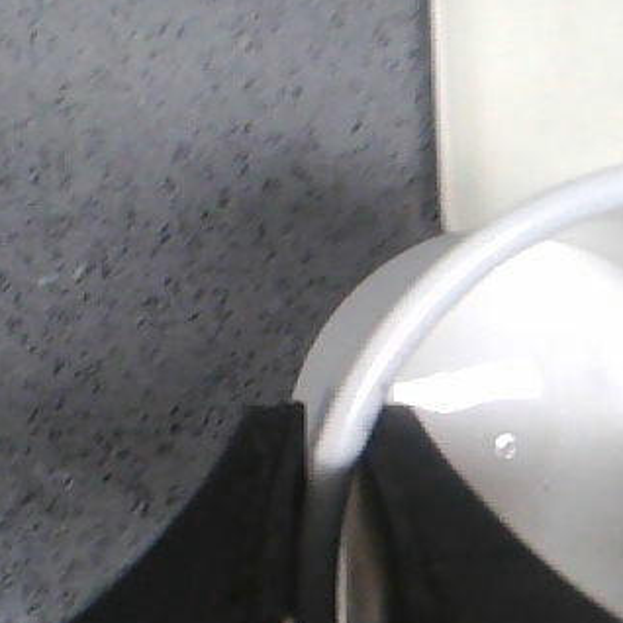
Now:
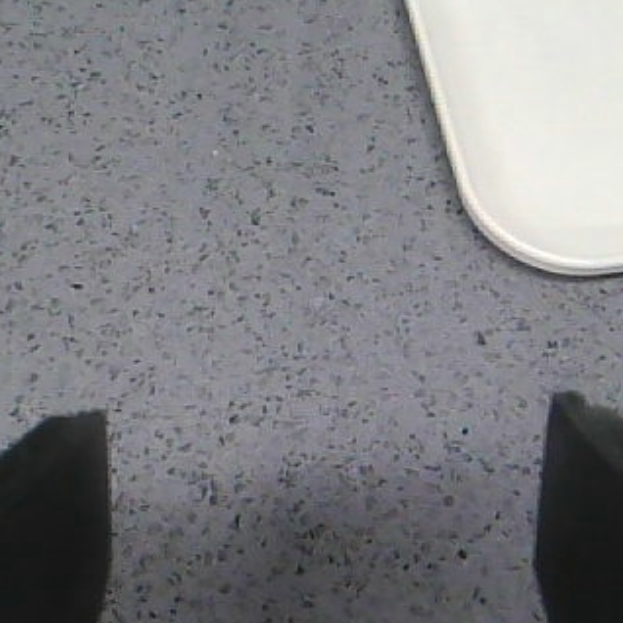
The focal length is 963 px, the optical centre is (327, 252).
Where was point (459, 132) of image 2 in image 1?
[450, 130]
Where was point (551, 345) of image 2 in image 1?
hidden
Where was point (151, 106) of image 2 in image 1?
[123, 49]
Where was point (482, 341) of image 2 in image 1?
hidden
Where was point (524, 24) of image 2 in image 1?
[543, 1]
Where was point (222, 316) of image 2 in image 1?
[176, 314]
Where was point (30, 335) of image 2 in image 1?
out of view
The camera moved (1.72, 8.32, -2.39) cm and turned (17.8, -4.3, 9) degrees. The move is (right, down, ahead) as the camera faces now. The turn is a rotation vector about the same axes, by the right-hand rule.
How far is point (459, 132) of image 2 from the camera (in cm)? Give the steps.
Match in image 1: (450, 130)
Lens distortion: small
Without the rotation = (450, 130) rotated by (-17.8, 4.3, -9) degrees = (528, 407)
Disparity in y = 407 - 132 = 275 px
Pixels from centre = 407 - 252 = 155 px
Depth = (focal length × move down - pixels from centre × move ahead) / disparity = (963 × 8.32 - 155 × (-2.39)) / 275 = (8012.16 - (-370.45)) / 275 = 8382.61 / 275 = 30.5 cm
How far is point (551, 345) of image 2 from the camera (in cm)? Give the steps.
Match in image 1: hidden, so can't triangulate
Estimated depth ≈ 27.3 cm
